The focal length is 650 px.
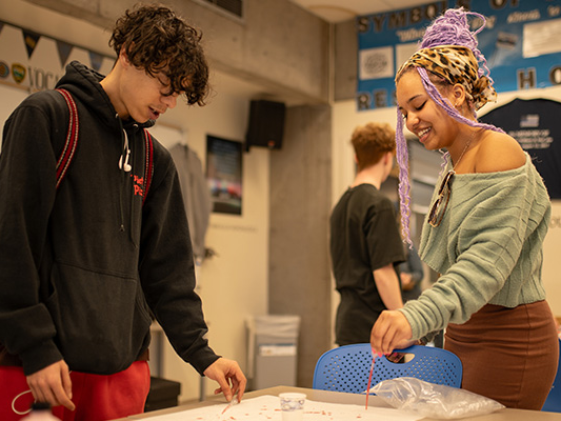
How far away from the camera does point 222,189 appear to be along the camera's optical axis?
205 inches

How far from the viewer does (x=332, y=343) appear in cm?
532

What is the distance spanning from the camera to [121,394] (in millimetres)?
1350

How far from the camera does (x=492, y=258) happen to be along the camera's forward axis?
1.30m

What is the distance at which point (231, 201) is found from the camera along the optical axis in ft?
17.4

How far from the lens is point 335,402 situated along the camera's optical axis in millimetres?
1430

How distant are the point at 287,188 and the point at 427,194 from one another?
1.18 meters

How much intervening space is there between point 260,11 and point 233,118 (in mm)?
974

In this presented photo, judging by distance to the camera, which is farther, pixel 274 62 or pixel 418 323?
pixel 274 62

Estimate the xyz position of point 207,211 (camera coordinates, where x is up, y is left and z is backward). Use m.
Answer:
(0.00, 0.53, -4.79)

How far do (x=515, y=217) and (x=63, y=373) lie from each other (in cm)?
92

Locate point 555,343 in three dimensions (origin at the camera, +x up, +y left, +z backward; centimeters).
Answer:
(-29, -59, -142)

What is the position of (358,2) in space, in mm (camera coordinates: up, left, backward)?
(1613, -604, -5083)

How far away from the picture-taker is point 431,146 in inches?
60.6

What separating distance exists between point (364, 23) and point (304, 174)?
1318 millimetres

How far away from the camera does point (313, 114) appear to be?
550cm

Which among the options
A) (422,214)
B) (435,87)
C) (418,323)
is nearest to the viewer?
(418,323)

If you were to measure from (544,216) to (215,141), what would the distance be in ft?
13.0

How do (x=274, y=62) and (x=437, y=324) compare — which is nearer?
(x=437, y=324)

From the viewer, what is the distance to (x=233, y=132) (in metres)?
5.40

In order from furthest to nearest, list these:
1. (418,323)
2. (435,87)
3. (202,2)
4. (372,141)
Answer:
(202,2) > (372,141) > (435,87) > (418,323)

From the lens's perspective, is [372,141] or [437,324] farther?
[372,141]

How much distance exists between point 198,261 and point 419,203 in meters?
1.76
